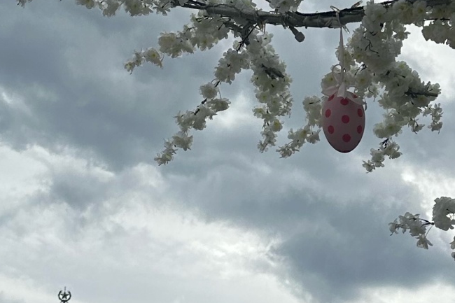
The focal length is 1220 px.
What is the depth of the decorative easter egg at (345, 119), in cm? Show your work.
Edge pixels: (342, 85), (342, 153)
Actual size ~ 25.4 cm
Apparent size = 153 - 85 = 68 px
Depth = focal length * actual size / apparent size = 1220 * 25.4 / 68 = 455.7 cm
